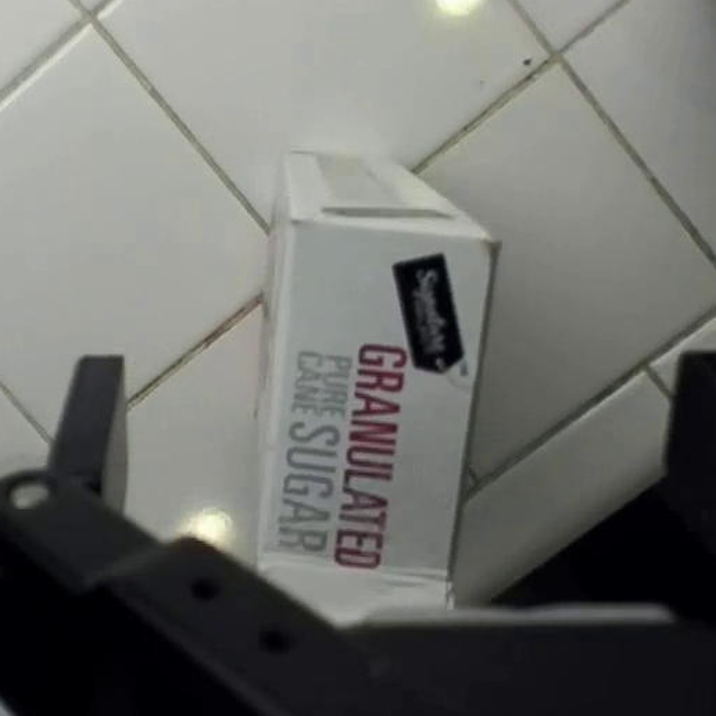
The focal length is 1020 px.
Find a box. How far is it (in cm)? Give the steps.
Location: (378, 286)
Edges: (264, 377), (471, 404)
Size in the image = √((471 − 264)² + (404 − 377)²) = 209 px
Real size ≈ 3.9 cm
Distance from the camera = focal length × real size ÷ size in the image = 1020 × 3.9 ÷ 209 = 19.0 cm
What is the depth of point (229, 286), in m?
0.357
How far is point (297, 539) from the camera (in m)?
0.197
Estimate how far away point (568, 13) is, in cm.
33.7
